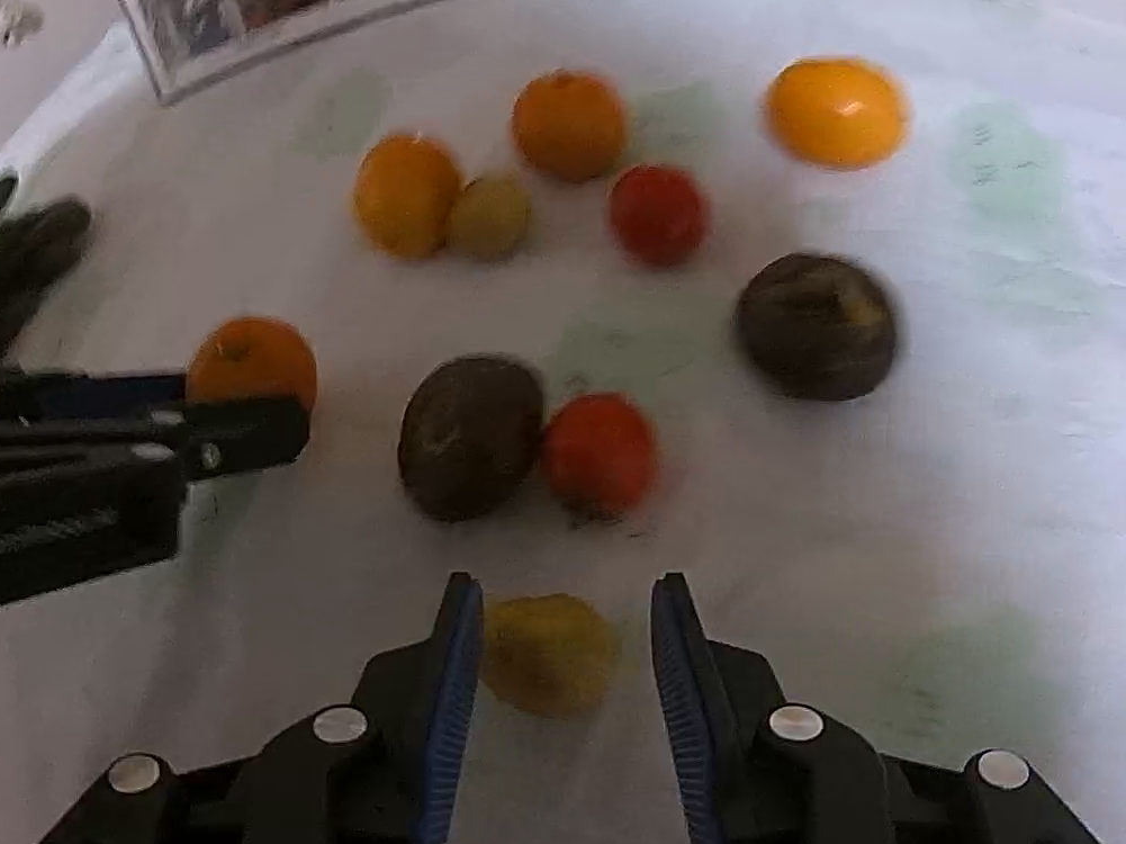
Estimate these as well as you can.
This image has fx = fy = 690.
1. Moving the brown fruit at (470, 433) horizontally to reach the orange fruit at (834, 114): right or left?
right
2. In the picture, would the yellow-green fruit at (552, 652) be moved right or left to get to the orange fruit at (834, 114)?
right
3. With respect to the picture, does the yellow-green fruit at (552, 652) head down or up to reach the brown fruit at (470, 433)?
up
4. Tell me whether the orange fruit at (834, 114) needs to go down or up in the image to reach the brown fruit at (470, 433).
down
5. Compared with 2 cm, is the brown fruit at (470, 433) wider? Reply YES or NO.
YES
